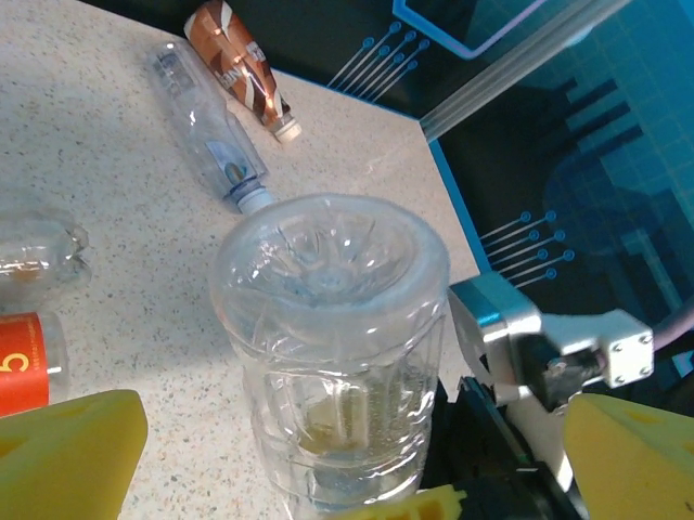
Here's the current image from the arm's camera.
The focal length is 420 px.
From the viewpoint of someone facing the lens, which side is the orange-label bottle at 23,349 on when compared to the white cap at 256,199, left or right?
right

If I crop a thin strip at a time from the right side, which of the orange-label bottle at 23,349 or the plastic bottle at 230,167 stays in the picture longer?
the orange-label bottle

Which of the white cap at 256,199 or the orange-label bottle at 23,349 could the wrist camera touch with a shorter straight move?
the orange-label bottle

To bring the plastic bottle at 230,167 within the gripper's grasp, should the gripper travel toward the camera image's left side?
yes

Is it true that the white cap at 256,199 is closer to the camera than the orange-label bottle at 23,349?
no

